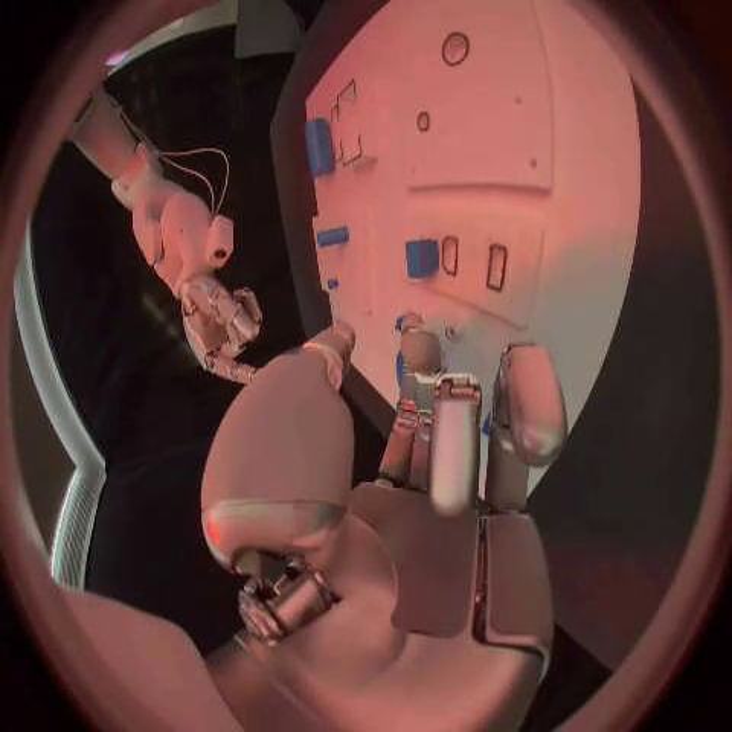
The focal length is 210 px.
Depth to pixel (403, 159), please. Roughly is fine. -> 14 centimeters
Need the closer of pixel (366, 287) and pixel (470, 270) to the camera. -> Pixel (470, 270)
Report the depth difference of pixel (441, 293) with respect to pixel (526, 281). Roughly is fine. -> 6 centimeters
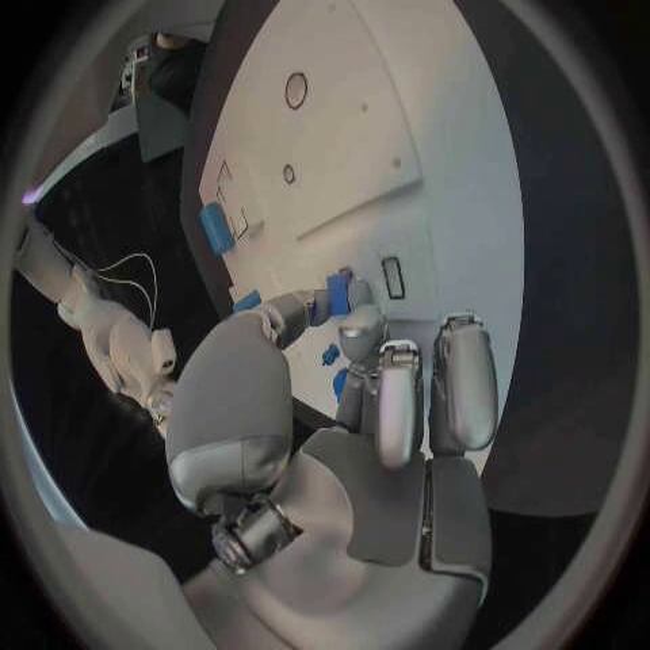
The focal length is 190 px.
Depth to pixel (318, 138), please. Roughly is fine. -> 10 centimeters
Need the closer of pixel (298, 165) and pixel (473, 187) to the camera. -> Pixel (473, 187)
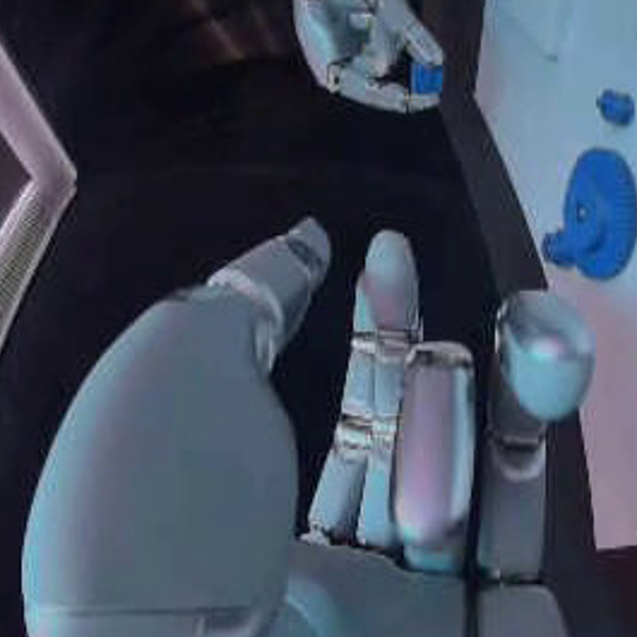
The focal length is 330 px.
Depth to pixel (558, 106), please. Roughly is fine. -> 19 centimeters
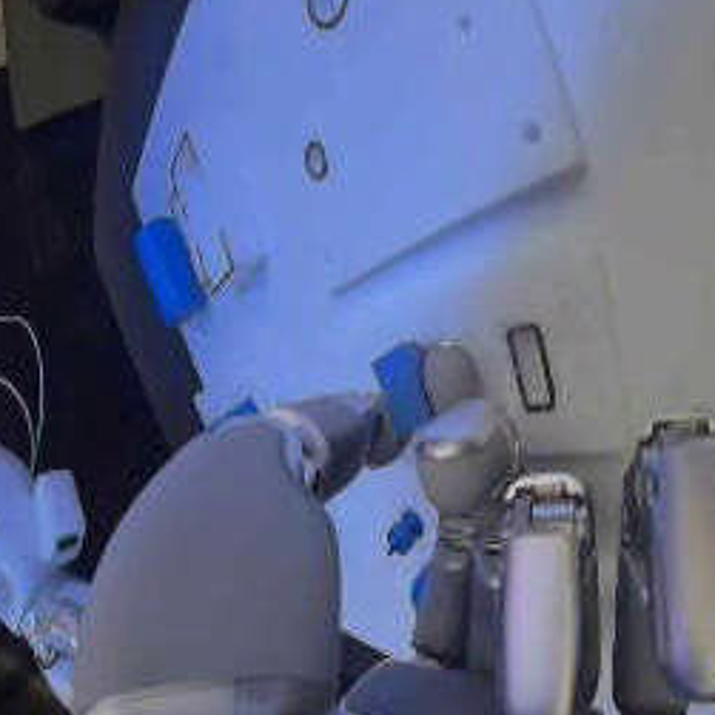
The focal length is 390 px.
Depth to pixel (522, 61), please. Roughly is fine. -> 9 centimeters
